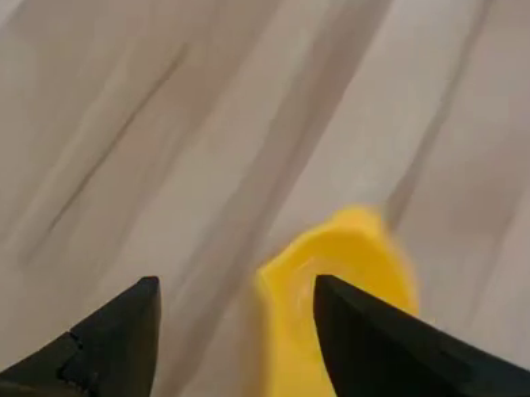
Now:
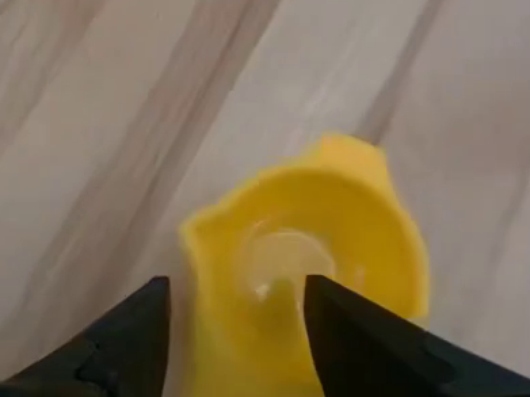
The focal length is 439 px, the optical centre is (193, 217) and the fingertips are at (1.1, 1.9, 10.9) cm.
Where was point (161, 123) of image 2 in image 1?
[256, 190]
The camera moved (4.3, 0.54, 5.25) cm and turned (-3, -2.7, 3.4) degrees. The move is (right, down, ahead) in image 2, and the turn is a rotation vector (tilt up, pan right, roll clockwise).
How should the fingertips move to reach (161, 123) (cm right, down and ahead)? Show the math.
Same point in image 1: (256, 190)
Lens distortion: small
With the camera's turn undone = (256, 190) rotated by (3, 2.7, -3.4) degrees = (275, 162)
Shift in x = 275 - 161 = 114 px
Pixels from centre = 275 - 193 = 82 px
Depth = (focal length · move right - pixels from centre · move ahead) / shift = (439 · 4.3 - 82 · 5.25) / 114 = (1887.7 - 430.5) / 114 = 1457.2 / 114 = 12.8 cm
Right of the camera = (x - centre x) · depth / focal length = (161 - 193) · 12.8 / 439 = -0.9 cm
Down from the camera = (y - centre y) · depth / focal length = (123 - 217) · 12.8 / 439 = -2.7 cm
Offset = (right, down, depth) - fingertips = (-0.9, -2.7, 12.8) - (1.1, 1.9, 10.9) = (-2.0, -4.6, 1.9) cm
Between the fingers? no
